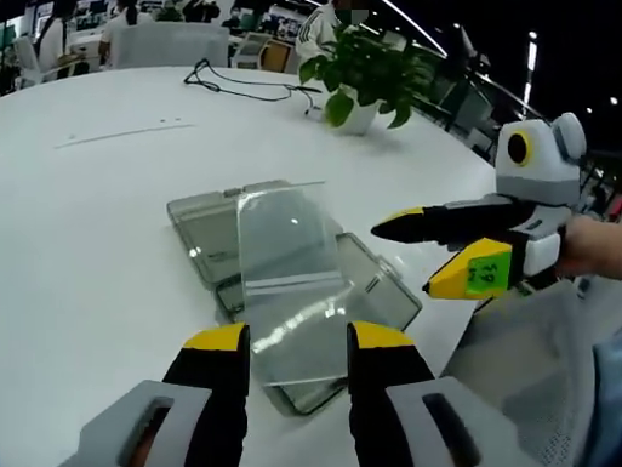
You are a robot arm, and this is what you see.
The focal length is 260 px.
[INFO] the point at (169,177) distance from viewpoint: 0.307 m
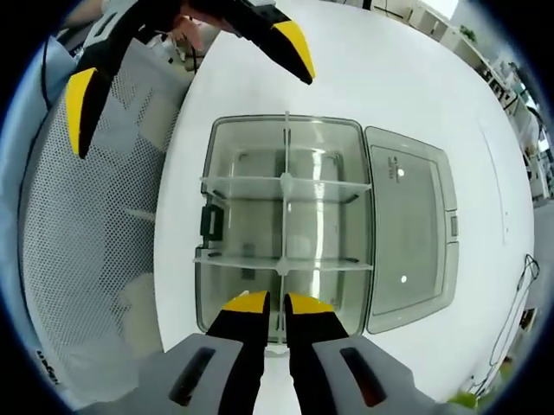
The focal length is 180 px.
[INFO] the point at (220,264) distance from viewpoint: 0.106 m
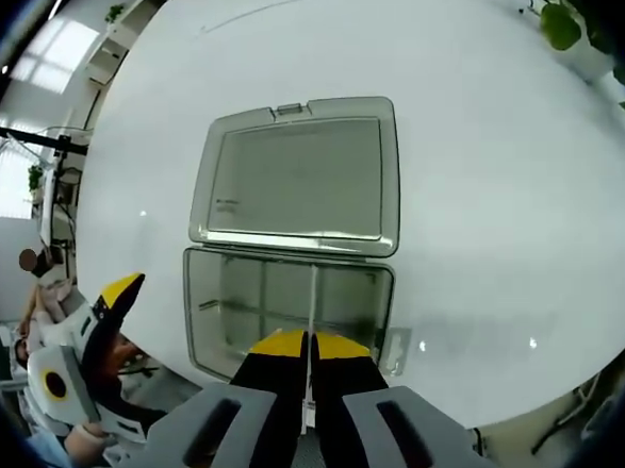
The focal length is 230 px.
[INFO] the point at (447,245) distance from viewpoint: 0.152 m
